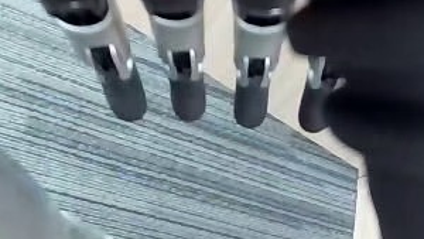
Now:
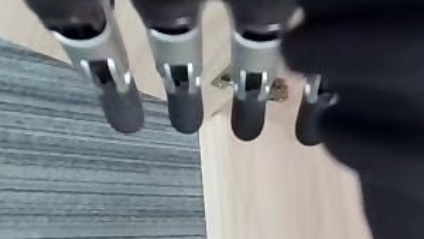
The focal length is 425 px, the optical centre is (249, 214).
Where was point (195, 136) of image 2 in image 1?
[352, 199]
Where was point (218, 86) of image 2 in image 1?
hidden
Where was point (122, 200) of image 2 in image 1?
out of view
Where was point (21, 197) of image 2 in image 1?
[174, 229]
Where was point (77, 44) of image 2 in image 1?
on the gripper
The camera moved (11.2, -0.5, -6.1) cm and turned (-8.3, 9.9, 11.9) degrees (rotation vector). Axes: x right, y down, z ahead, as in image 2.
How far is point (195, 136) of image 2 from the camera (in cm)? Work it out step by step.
Same point in image 1: (352, 199)
Lens distortion: small
Without the rotation = (352, 199) rotated by (8.3, -9.9, -11.9) degrees = (267, 125)
Parallax in x = 267 - 195 = 72 px
Pixels from centre = 267 - 249 = 18 px
Depth = (focal length × move right - pixels from centre × move ahead) / parallax = (425 × 11.2 - 18 × (-6.1)) / 72 = (4760 - (-109.8)) / 72 = 4869.8 / 72 = 67.6 cm
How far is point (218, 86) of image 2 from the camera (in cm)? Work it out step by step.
Same point in image 1: hidden, so can't triangulate
Estimated depth ≈ 56.3 cm
